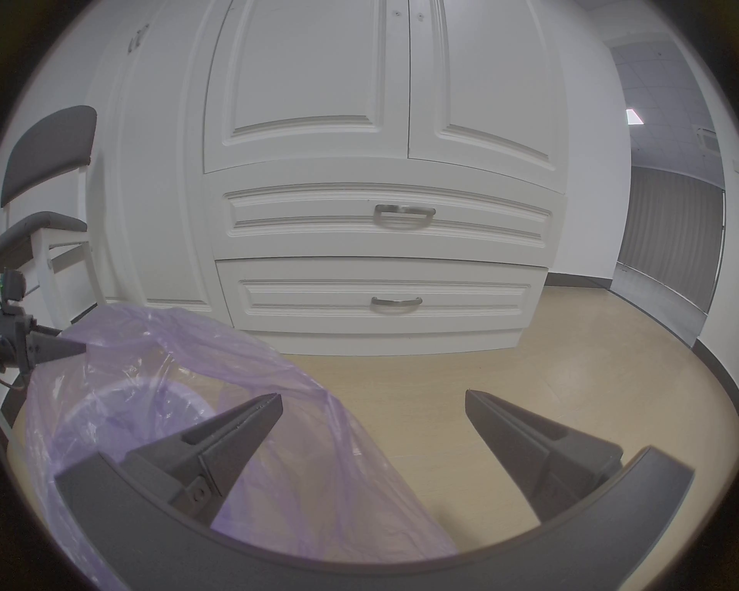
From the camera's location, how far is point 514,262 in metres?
0.383

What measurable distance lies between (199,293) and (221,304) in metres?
0.067

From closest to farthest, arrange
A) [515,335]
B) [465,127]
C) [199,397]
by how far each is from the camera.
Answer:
[465,127]
[199,397]
[515,335]

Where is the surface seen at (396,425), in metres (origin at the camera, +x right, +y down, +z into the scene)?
(0.051, 0.240, 0.331)

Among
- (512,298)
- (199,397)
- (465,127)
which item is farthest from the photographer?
(512,298)

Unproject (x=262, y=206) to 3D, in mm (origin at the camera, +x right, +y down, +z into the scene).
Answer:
(-197, -166, 323)

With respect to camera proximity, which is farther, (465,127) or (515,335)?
(515,335)

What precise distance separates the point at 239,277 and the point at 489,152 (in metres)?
0.568

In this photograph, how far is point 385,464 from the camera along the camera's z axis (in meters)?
0.263

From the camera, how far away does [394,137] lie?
287mm

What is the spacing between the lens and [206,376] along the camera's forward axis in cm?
38.5

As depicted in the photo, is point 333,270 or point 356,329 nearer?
point 333,270

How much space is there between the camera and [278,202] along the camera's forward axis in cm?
32.2

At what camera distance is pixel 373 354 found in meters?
0.500

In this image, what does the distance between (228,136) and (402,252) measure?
0.409 metres

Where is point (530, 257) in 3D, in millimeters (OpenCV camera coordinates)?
(372, -89, 378)

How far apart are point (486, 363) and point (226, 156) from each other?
2.491 ft

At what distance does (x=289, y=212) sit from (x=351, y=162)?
14.0 cm

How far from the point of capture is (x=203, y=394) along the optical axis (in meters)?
0.342

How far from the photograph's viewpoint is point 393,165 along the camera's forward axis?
30.3 cm

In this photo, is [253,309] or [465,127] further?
[253,309]

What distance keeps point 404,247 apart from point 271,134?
0.325 metres

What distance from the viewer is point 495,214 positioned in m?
0.339
